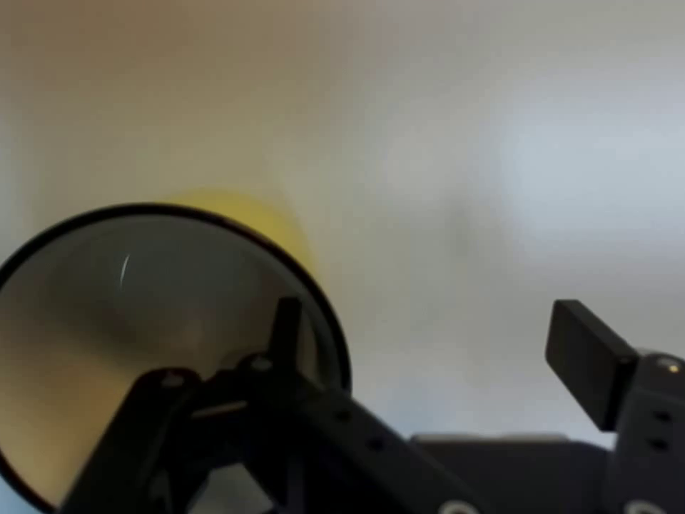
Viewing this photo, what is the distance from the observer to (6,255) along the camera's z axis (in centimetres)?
19.9

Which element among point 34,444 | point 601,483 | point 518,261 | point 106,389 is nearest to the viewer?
point 601,483

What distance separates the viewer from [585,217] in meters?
0.21

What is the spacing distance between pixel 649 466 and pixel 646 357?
2.03 inches

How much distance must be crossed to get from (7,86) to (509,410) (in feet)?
0.78

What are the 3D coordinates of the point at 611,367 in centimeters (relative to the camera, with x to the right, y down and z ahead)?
(6.6, 2.7, 12.9)

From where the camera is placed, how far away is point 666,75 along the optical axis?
0.20 meters

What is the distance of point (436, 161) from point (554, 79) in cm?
5.3

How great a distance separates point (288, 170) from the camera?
0.20m

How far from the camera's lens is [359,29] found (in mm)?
188

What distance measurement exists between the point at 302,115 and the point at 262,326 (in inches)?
3.13

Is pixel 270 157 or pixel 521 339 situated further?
pixel 521 339

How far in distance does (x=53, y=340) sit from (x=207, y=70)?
0.11 meters

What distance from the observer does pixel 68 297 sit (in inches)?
6.71

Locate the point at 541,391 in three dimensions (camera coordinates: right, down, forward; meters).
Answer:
(0.088, 0.060, 0.234)

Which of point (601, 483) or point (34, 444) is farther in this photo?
point (34, 444)

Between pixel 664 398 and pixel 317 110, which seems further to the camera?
pixel 317 110

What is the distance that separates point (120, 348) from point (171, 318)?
0.80 inches

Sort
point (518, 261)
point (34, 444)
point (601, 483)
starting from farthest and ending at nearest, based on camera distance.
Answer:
point (518, 261)
point (34, 444)
point (601, 483)

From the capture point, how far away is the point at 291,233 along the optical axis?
20.5 cm

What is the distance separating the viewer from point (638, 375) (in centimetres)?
11.6

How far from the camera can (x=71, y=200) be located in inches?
7.70

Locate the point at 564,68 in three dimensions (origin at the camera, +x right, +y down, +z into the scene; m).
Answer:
(0.083, -0.070, 0.198)
